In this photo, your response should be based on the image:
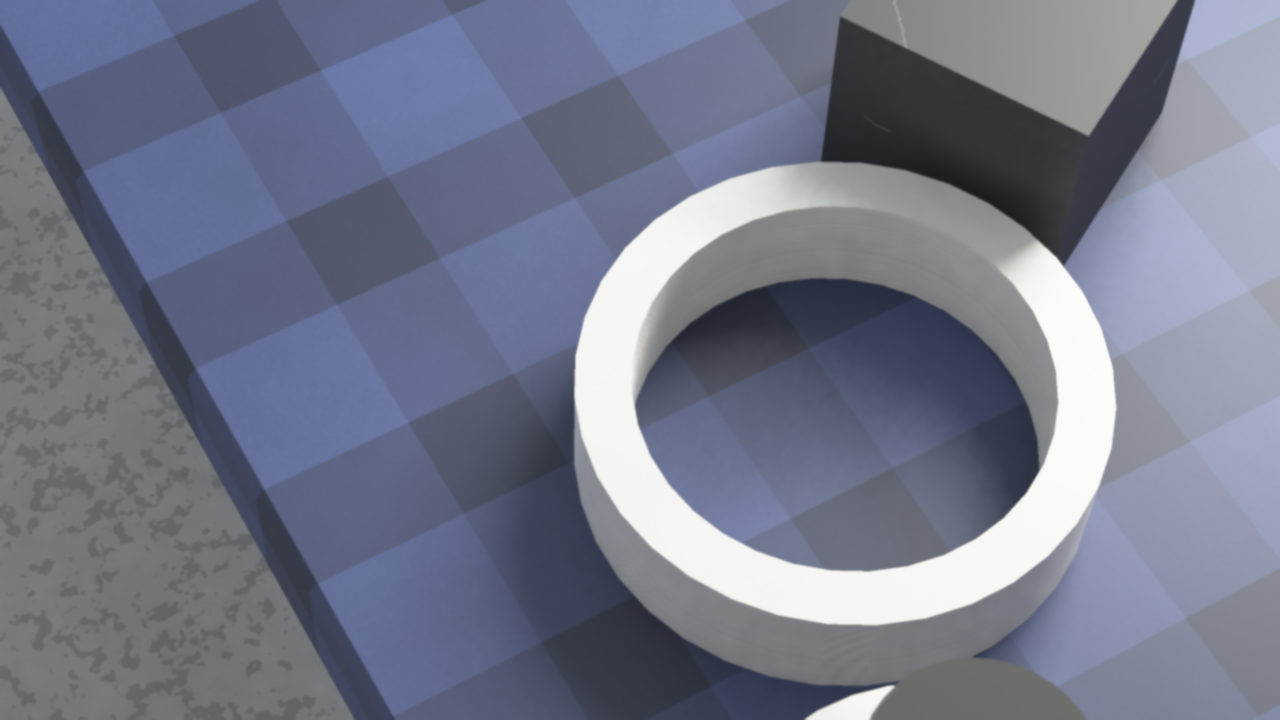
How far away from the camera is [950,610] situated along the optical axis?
1.592ft

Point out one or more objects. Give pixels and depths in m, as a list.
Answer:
- block [1006,98]: 0.510 m

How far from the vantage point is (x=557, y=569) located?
515 millimetres

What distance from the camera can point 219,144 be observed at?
56.2cm

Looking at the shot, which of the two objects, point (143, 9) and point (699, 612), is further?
point (143, 9)

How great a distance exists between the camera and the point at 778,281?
548 millimetres

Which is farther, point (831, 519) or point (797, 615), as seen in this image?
point (831, 519)

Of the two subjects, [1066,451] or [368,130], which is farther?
[368,130]

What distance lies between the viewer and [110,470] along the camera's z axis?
1.51 metres

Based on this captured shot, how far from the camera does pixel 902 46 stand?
0.52 metres

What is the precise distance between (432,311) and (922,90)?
10.1 centimetres

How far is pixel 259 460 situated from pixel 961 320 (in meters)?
0.14

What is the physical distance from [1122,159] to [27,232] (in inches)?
44.28

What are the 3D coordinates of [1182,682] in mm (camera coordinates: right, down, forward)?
(96, 57, 506)

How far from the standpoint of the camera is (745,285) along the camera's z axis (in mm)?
545

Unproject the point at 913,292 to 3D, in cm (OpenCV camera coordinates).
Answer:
(5.2, -1.3, 54.7)

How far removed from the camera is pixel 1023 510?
49.6cm

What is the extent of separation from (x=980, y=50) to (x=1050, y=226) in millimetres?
38
